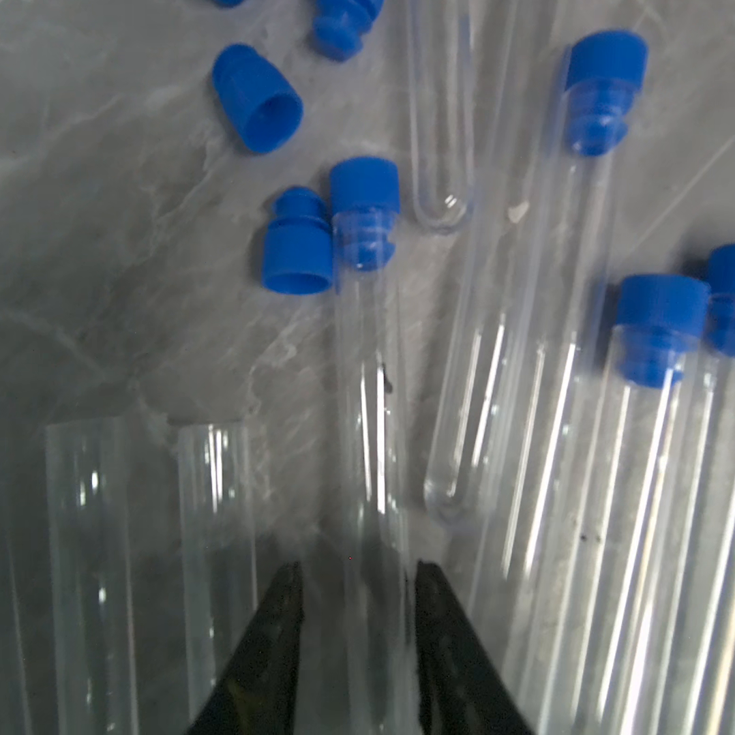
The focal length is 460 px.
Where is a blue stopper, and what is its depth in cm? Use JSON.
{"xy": [261, 102], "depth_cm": 9.9}
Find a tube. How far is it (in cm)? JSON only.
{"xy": [366, 179], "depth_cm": 9.8}
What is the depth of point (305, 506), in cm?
10.5
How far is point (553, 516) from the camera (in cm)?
10.1
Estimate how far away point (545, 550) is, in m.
0.100
